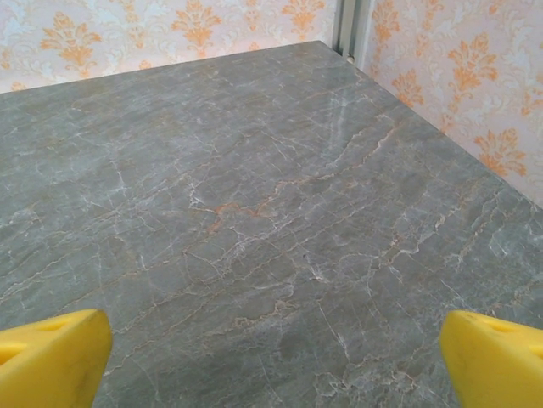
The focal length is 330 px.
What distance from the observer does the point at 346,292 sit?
18.6 cm

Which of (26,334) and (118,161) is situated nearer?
(26,334)

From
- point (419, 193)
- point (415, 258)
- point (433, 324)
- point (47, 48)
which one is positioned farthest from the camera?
point (47, 48)

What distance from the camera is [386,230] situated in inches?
8.53

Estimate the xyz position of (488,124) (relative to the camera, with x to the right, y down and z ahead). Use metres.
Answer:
(0.205, -0.074, 0.316)

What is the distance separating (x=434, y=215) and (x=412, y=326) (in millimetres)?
86

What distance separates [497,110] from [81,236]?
361 millimetres

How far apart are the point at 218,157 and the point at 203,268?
0.106m

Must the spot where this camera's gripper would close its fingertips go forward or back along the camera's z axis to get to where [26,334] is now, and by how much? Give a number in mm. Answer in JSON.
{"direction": "back", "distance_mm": 18}

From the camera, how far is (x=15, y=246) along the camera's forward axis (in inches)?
8.32

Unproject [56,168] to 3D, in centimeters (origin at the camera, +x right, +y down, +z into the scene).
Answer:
(-17.7, -2.6, 26.7)

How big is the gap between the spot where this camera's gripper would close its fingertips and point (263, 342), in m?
0.082

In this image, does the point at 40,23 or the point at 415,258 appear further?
the point at 40,23

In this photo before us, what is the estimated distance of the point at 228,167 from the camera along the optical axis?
264 millimetres

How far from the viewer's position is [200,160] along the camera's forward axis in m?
0.271

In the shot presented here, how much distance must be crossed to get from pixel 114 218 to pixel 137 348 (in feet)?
0.321

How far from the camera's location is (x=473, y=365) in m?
0.080

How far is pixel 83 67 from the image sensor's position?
0.385 metres

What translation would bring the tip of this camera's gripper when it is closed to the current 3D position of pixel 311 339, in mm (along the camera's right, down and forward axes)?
(18, 35, 75)

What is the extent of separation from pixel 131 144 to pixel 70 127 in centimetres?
7.4

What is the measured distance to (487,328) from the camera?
0.077m

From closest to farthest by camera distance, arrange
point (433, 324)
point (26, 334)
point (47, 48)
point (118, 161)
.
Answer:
point (26, 334), point (433, 324), point (118, 161), point (47, 48)

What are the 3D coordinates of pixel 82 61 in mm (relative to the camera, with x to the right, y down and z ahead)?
(-223, -162, 382)

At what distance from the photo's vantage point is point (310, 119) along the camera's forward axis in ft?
1.024

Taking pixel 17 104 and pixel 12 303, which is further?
pixel 17 104

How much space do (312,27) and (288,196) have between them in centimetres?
32.5

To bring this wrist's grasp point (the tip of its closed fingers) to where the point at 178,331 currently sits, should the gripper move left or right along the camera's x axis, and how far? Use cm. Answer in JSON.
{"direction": "left", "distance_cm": 5.0}
